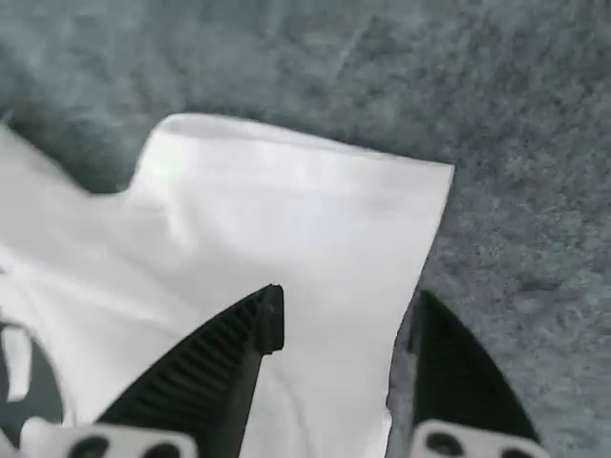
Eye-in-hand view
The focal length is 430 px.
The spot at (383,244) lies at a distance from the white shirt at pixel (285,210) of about 4.0 centimetres.
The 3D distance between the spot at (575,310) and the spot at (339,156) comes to 11.3 centimetres.
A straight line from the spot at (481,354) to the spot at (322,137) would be 8.7 centimetres long.
